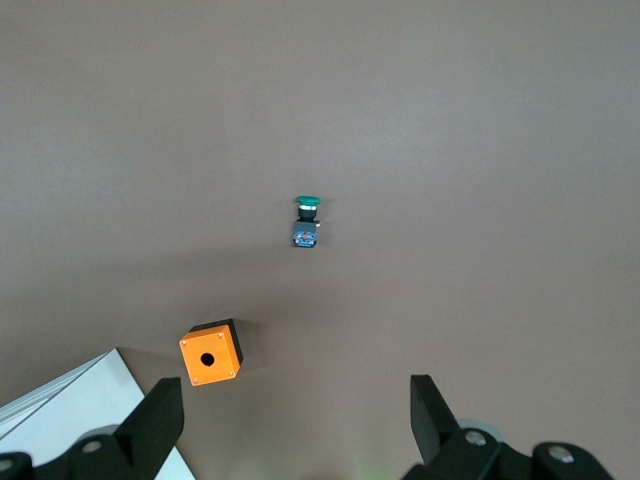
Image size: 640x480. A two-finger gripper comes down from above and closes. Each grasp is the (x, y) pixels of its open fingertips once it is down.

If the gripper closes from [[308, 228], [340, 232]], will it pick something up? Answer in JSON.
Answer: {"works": false, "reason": "finger_hits_object"}

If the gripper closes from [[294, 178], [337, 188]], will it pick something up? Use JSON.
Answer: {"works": false, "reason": "misses"}

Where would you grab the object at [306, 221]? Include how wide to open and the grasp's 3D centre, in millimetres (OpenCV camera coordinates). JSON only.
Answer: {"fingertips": [[290, 219], [324, 222]], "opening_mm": 56, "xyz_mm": [-24, -33, 625]}

